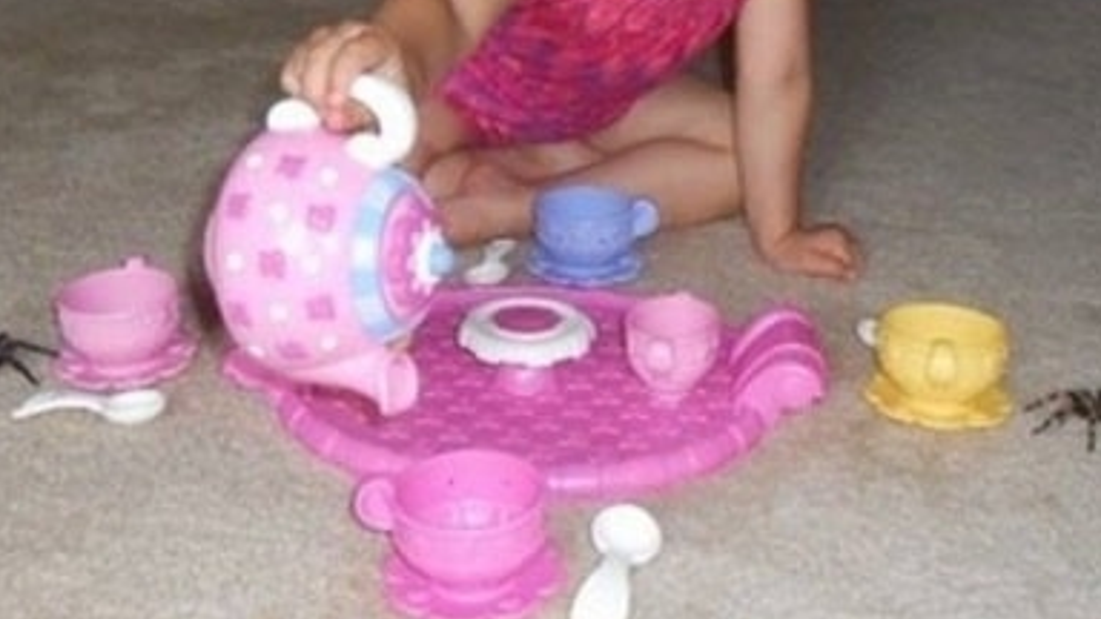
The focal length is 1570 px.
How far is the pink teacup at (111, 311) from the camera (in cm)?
90.5
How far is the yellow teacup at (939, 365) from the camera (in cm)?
86.3
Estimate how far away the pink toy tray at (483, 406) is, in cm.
85.3
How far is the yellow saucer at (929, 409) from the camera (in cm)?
86.5
